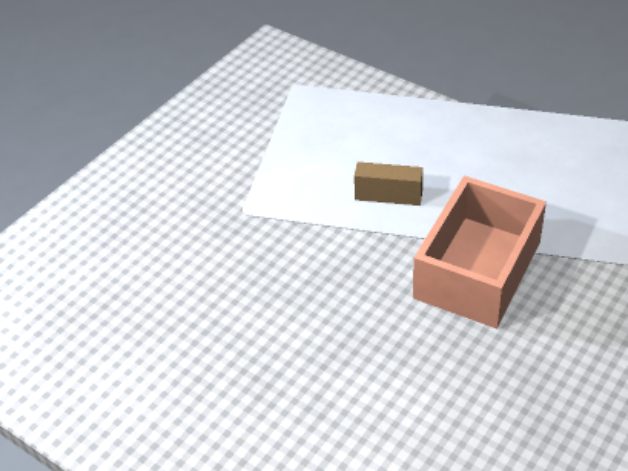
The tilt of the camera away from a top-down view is 43 deg.
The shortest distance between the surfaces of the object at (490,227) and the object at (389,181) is 4.8 centimeters.
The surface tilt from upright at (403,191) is 0 deg.
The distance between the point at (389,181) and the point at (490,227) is 12.5 centimeters.
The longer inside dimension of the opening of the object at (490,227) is 11.7 centimeters.
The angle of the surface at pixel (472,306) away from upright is 0 deg.
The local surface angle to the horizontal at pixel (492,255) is 0 deg.
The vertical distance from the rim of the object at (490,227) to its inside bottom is 5.6 centimeters.
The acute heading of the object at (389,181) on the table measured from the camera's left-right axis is 10 deg.
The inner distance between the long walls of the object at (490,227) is 7.8 centimeters.
